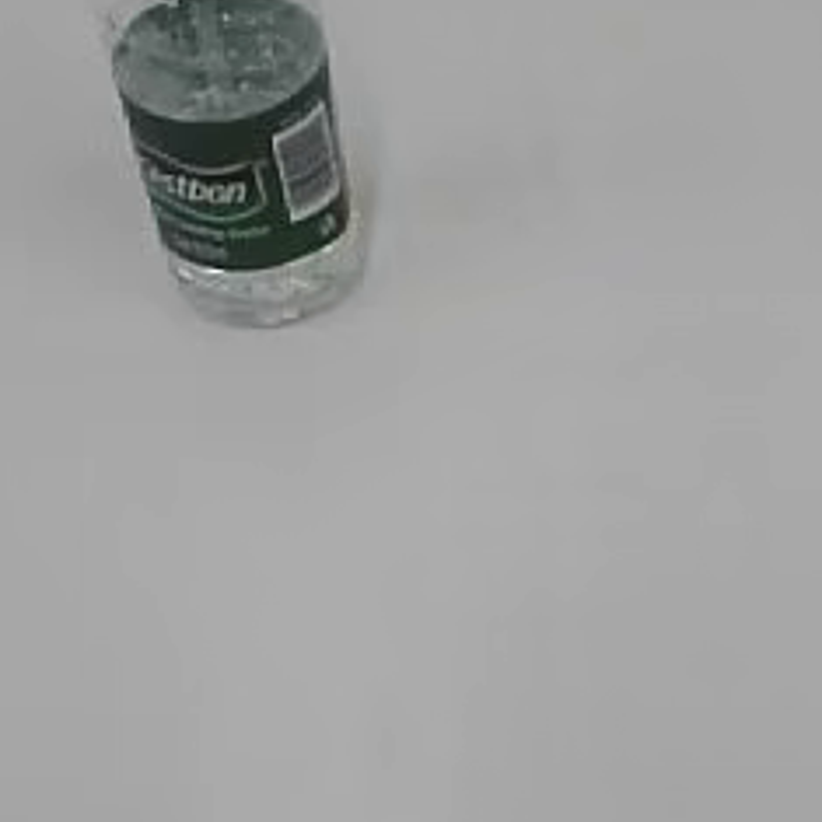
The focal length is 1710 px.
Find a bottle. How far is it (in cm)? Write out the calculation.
Position in the image: (211, 29)
Edges: (112, 72), (325, 30)
Span in pixels = sqrt((325 - 112)**2 + (72 - 30)**2) = 217 px
Actual span ~ 5.7 cm
Depth = focal length * actual span / span in pixels = 1710 * 5.7 / 217 = 44.9 cm
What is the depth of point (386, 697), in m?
0.432
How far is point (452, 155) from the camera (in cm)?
57.3
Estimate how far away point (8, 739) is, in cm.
42.4
